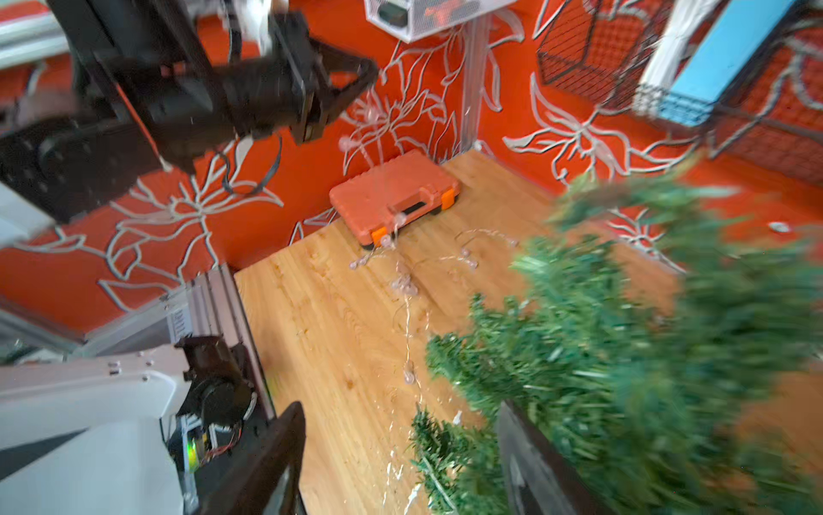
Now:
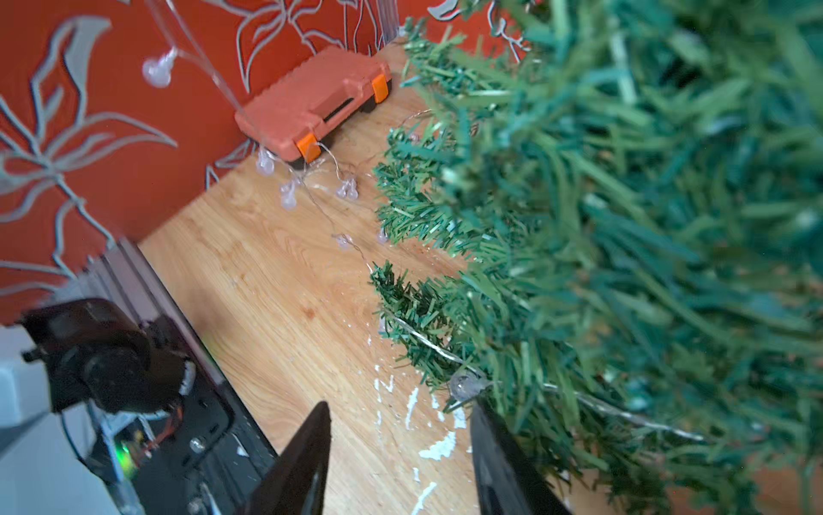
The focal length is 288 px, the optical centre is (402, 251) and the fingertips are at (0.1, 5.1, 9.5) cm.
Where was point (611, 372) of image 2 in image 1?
out of view
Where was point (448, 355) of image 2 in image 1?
[449, 500]
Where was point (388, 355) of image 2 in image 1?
[403, 446]
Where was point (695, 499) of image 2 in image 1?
out of view
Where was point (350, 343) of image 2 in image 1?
[376, 422]
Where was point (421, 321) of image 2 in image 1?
[439, 464]
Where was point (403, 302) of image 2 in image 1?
[428, 444]
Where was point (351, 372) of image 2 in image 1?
[371, 449]
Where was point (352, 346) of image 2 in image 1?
[376, 426]
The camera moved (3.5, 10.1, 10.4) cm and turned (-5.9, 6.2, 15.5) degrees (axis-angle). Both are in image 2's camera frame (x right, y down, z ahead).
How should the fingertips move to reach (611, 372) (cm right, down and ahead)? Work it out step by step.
Match in image 1: out of view, so can't triangulate
Depth ~ 7.8 cm
Right of the camera ~ 5.6 cm
Down from the camera ~ 3.0 cm
Offset = (right, down, depth) - fingertips = (5.6, 3.0, 7.8) - (0.1, 5.1, 9.5) = (5.5, -2.1, -1.7) cm
If I closed now, would that point be between the fingertips? no
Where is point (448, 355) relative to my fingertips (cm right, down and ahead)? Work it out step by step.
Match in image 1: (449, 500)
Lens distortion: small, but non-square pixels can throw off triangulation
Depth ~ 15.7 cm
Right of the camera ~ 2.5 cm
Down from the camera ~ 5.3 cm
Offset = (right, down, depth) - fingertips = (2.5, 5.3, 15.7) - (0.1, 5.1, 9.5) = (2.4, 0.2, 6.2) cm
If I closed now, would that point be between the fingertips? no
